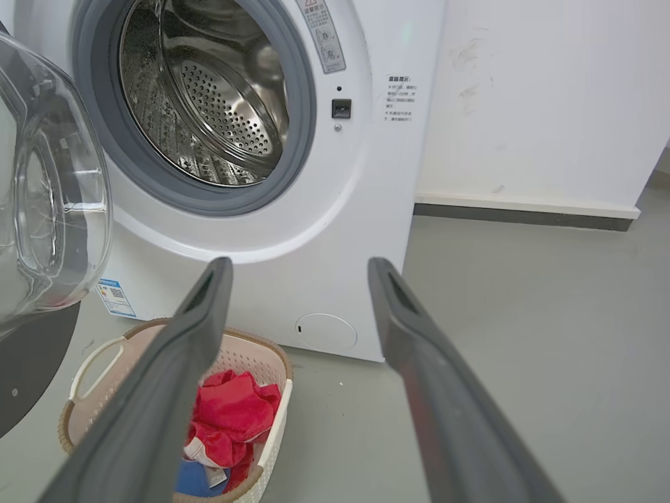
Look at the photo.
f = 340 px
What's the distance to the spot at <571, 452> from the camera position (cm)? Just the number. 58.2
What's the camera's distance to the spot at <466, 306> (cm)? Just the number. 83.0
Could you figure out which of the spot at <288, 472> and the spot at <486, 170> is farther away? spot at <486, 170>
From where this photo was taken, how far away is the spot at <316, 196> (cm)? Just the number. 48.4
